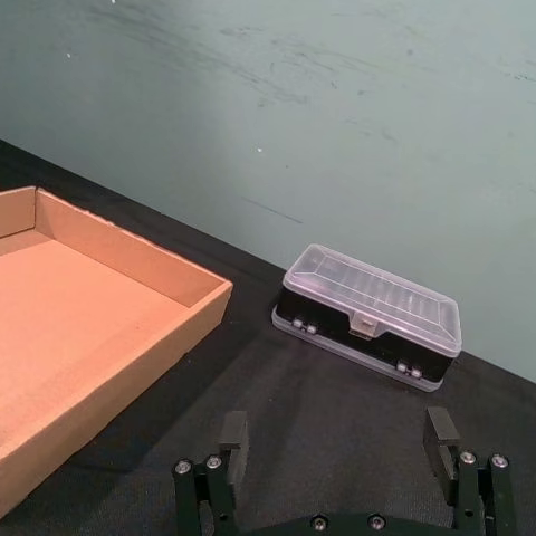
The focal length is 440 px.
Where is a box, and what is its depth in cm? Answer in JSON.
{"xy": [360, 312], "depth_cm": 35.2}
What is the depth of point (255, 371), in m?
0.32
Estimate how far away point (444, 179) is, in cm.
63.8
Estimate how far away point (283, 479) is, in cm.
25.2
